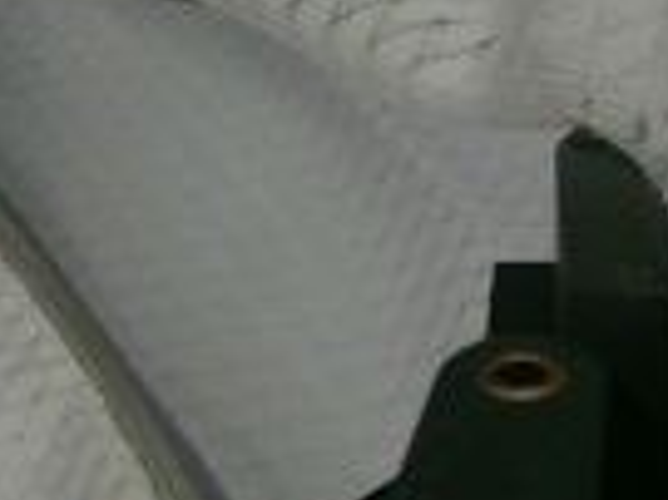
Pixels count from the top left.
<question>Depth of the point at (447, 205) minus depth of the point at (497, 482)?</question>
<answer>14.0 cm.</answer>
<question>How long would a straight line from the point at (447, 205) to the point at (200, 467) be?</question>
<answer>6.3 cm.</answer>
<question>Tell me how far into the scene the point at (200, 467) sits, measured from the camera.</question>
<answer>19.2 cm.</answer>
<question>Which lies at a shorter distance from the camera: the point at (47, 190) or the point at (630, 457)?</question>
<answer>The point at (630, 457).</answer>
<question>From this vantage point, how far off is the point at (650, 17)?</question>
<answer>14.3 cm.</answer>
<question>In this picture, how far from the camera is the point at (319, 383)?</question>
<answer>19.5 cm.</answer>
